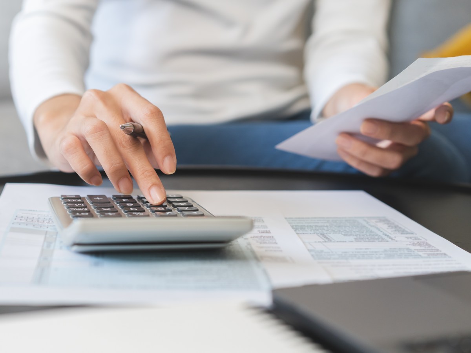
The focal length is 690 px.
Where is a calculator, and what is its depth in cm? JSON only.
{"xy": [141, 223], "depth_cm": 42.4}
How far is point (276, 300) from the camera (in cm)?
38.1
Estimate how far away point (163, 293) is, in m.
0.40
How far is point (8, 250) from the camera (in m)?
0.45
